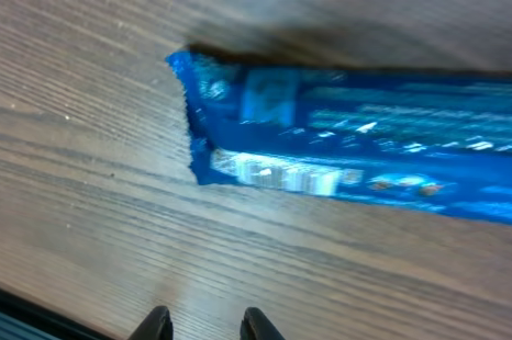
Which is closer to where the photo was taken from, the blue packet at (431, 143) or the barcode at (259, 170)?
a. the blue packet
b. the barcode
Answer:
a.
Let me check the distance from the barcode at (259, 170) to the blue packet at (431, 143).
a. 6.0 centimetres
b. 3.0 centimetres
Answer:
a.
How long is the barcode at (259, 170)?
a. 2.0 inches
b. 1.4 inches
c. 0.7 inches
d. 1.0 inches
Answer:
a.
